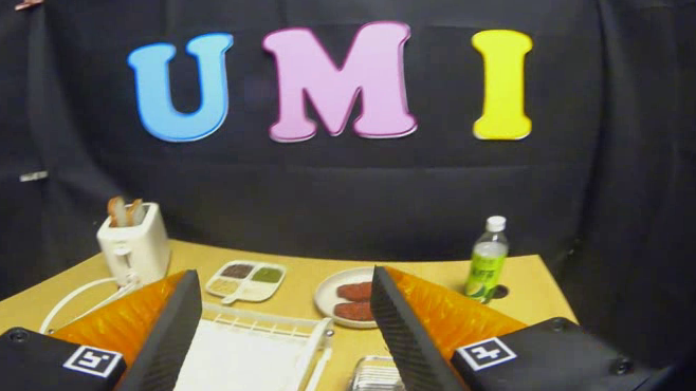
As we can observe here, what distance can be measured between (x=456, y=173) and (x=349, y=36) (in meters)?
0.463

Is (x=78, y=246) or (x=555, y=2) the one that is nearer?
(x=555, y=2)

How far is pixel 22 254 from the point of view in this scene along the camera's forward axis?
0.740m

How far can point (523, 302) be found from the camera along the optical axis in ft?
1.990

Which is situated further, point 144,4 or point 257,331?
point 144,4

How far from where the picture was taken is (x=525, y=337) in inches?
3.41

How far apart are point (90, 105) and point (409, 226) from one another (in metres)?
1.023

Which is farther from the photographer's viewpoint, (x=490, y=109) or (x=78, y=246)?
(x=78, y=246)

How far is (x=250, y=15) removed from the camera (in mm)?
718

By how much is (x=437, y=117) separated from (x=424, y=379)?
0.780 meters

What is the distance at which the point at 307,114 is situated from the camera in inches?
31.46

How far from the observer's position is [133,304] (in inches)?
4.21

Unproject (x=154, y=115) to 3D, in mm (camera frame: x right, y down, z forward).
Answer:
(-525, -238, 816)

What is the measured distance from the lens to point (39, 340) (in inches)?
2.44

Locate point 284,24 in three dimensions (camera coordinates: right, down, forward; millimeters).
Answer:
(-143, -468, 726)

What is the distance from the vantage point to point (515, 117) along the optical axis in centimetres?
79.2

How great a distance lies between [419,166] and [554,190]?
0.422m
